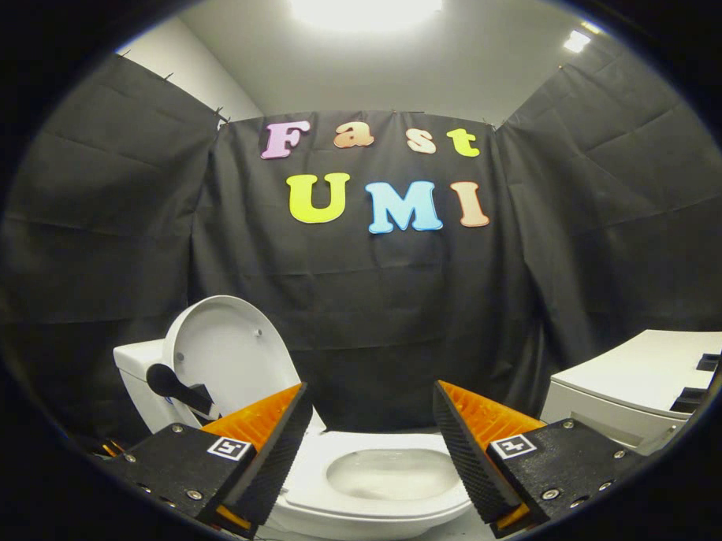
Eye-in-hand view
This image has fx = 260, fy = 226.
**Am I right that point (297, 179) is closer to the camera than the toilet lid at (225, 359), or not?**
No.

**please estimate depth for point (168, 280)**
87.5 cm.

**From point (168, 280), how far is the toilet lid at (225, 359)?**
I get 77.0 cm.

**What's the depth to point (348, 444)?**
Looks like 40.9 cm.

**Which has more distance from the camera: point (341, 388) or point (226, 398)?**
Point (341, 388) sits farther back.

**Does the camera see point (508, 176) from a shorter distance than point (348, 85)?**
Yes.

